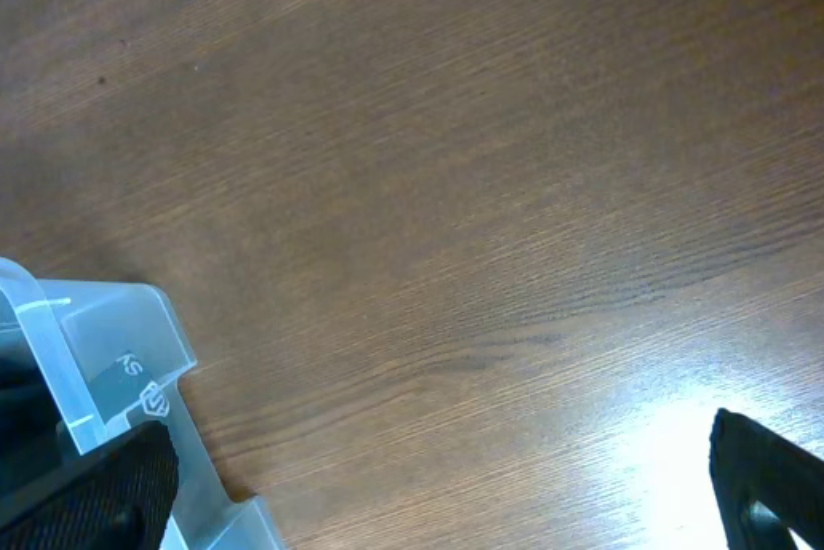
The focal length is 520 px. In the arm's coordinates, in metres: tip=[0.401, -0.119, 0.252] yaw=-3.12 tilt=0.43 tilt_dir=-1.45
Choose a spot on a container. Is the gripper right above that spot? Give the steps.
Container: at (96, 331)
Spot straight below the gripper: (440, 310)
Error right in the picture ≈ -0.177 m
Error up in the picture ≈ -0.003 m
Picture right, in the arm's axes = (cos(yaw), sin(yaw)) = (cos(-3.12), sin(-3.12)) = (-1.000, -0.022)
Picture up, in the arm's axes = (-sin(yaw), cos(yaw)) = (0.022, -1.000)
Move = error right · picture right + error up · picture up = -0.177 · (-1.000, -0.022) + (-0.003) · (0.022, -1.000) = (0.177, 0.007) m
Target = tip + move = (0.401, -0.119) + (0.177, 0.007) = (0.578, -0.112) m
Length of the move = √(0.177² + 0.007²) = 0.177 m
Lined up (within 0.02 m)? 0.177 ≥ 0.02, so no
